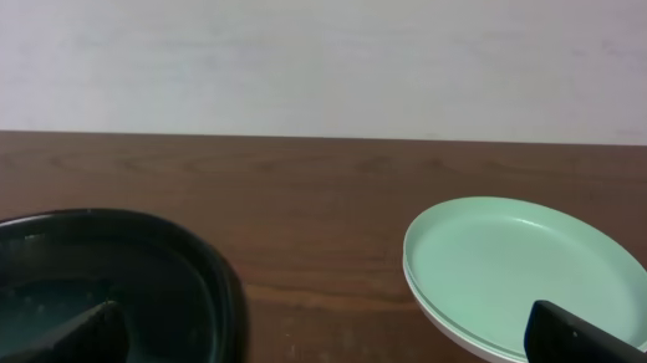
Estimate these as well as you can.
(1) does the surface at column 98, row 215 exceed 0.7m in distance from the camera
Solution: No.
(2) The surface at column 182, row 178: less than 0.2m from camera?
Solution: No.
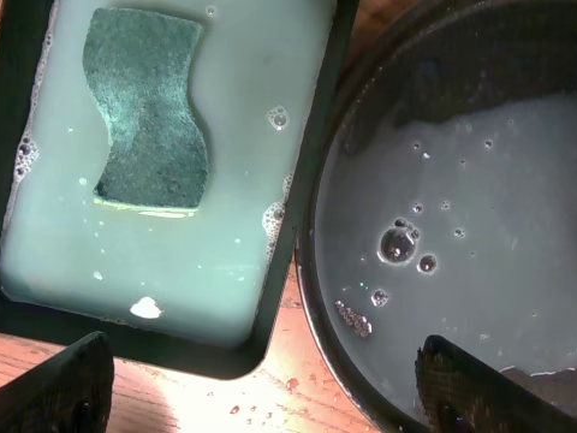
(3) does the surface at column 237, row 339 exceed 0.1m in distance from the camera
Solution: Yes.
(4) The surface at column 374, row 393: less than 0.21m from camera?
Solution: No.
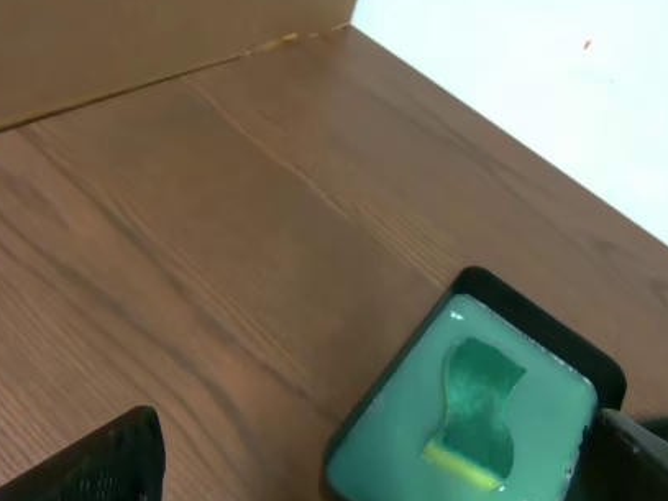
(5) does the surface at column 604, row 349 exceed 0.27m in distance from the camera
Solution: Yes.
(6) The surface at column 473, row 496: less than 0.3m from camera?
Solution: No.
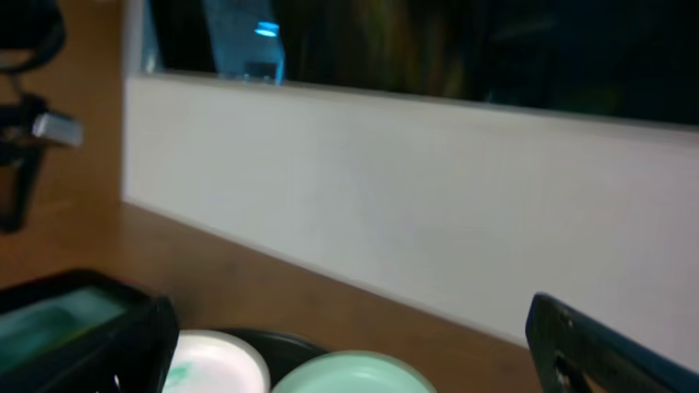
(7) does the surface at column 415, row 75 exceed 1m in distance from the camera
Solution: No.
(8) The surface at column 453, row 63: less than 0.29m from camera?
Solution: No.
